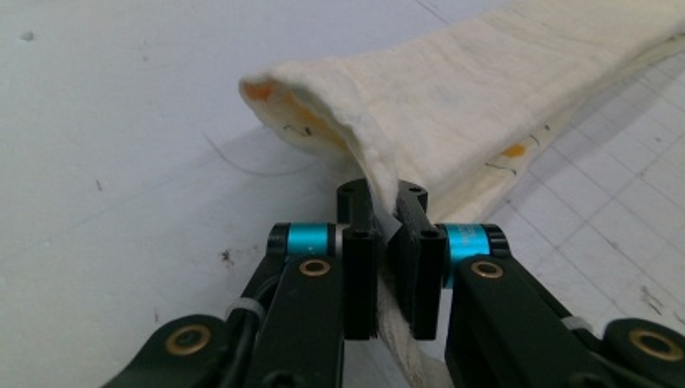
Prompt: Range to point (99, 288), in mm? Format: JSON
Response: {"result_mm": 115}

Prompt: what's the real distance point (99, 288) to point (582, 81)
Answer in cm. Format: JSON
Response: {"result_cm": 20.3}

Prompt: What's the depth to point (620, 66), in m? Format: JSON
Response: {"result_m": 0.173}

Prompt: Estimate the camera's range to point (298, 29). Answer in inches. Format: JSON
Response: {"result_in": 7.6}

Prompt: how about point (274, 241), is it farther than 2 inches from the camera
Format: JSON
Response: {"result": true}

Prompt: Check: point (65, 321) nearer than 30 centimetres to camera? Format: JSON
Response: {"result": true}

